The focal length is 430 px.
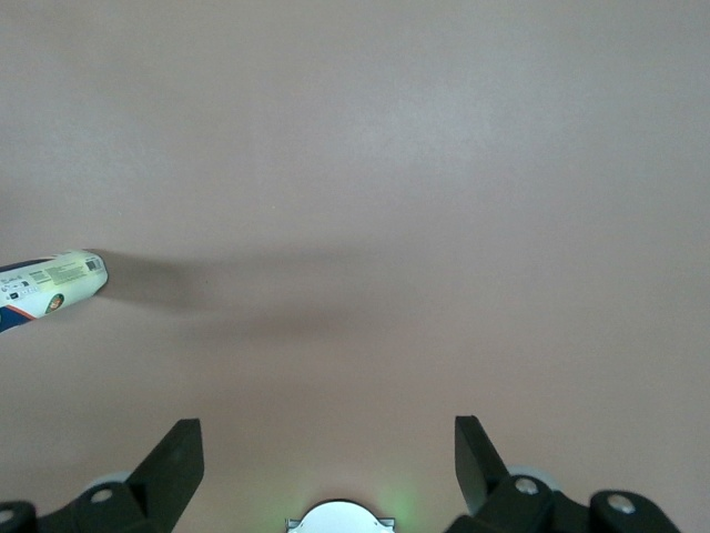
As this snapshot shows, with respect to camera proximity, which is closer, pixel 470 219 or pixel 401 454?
pixel 470 219

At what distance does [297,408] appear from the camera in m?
0.688

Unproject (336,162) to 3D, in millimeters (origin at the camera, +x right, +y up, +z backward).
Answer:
(-30, 150, -609)

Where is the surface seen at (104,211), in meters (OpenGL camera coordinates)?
(-0.374, 0.084, -0.631)

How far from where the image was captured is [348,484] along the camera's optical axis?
28.15 inches

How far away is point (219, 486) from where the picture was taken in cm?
72.2

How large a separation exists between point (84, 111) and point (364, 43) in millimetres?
405

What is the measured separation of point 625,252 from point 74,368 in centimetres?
86.9

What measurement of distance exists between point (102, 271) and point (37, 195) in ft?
0.482

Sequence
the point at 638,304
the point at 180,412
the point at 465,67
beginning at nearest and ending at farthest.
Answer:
1. the point at 465,67
2. the point at 638,304
3. the point at 180,412

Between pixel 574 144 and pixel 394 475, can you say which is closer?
pixel 574 144

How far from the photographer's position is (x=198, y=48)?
58.3cm

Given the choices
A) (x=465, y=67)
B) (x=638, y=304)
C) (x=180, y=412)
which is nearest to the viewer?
(x=465, y=67)

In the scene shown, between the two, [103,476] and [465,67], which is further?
[103,476]

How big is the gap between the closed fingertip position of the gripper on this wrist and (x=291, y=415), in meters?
0.565

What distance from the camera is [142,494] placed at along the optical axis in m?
0.112

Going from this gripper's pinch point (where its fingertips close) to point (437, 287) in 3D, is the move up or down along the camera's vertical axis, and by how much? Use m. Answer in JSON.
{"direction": "up", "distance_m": 0.032}

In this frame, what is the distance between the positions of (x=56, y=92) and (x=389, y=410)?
678 mm

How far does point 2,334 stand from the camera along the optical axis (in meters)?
0.674

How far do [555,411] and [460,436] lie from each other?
0.621m

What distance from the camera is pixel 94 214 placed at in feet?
2.076

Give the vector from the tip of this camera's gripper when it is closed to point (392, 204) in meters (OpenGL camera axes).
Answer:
(0.061, 0.151, -0.456)

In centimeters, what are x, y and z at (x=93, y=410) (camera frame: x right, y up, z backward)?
(-43.4, -23.3, -69.9)

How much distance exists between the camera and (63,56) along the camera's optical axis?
0.589 meters

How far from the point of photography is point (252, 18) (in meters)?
0.573

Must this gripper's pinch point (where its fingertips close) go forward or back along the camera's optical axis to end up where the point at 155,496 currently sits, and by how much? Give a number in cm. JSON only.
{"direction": "back", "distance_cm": 4.8}

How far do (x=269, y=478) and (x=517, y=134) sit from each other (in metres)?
0.664
